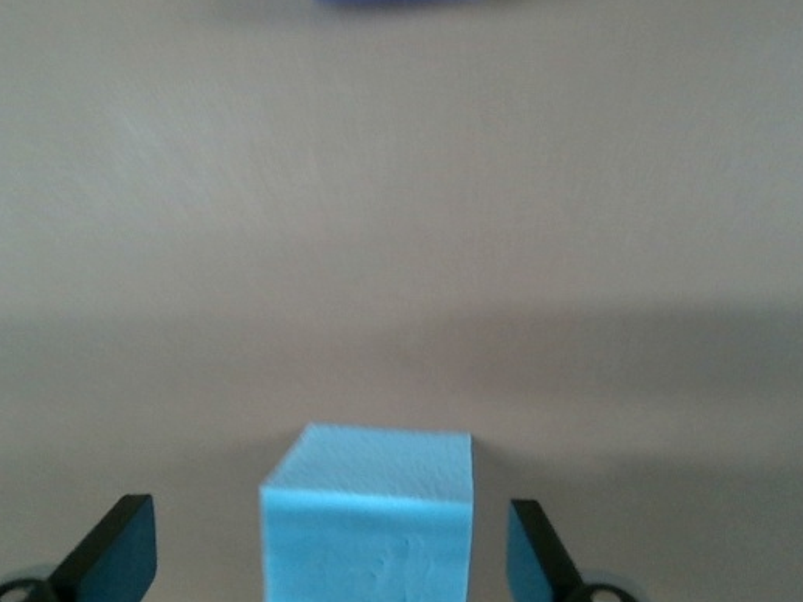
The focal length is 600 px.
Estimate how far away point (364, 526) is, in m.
0.166
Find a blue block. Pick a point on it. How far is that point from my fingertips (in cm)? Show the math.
Where the fingertips would meet: at (337, 512), depth ≈ 16.4 cm
Blue block: at (365, 540), depth ≈ 16.6 cm
Ahead = object depth - fingertip depth = 16.6 - 16.4 = 0.2 cm
Right of the fingertips ≈ 0.8 cm
Down from the fingertips ≈ 0.9 cm
Total distance = √(ahead² + right² + down²) = √(0.2² + 0.8² + 0.9²) = 1.2 cm
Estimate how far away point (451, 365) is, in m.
0.219
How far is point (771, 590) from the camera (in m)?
0.212
